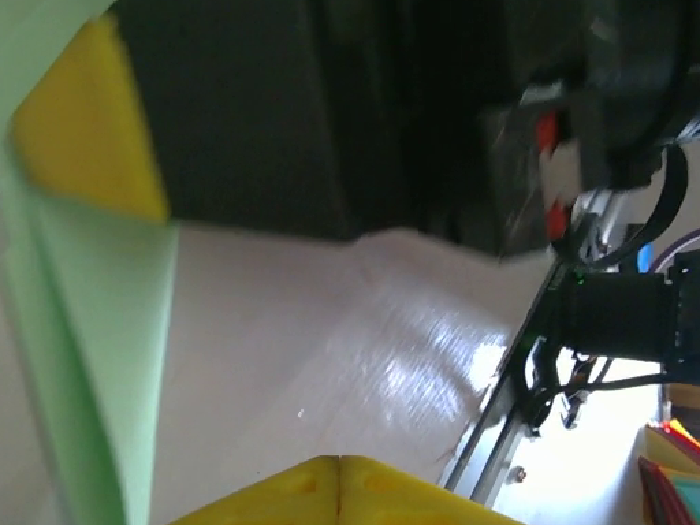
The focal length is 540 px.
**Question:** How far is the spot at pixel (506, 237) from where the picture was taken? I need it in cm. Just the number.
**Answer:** 8.5

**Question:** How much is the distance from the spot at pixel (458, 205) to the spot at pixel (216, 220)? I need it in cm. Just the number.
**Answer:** 4.3

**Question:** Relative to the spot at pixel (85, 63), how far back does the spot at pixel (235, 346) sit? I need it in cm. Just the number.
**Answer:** 7.0

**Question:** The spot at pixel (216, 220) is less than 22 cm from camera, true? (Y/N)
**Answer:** Y

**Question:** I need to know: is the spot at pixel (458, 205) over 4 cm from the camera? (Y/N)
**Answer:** Y

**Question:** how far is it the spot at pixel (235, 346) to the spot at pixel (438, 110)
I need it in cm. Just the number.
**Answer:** 9.4

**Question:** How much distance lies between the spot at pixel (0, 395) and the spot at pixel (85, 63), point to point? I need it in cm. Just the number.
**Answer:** 7.0

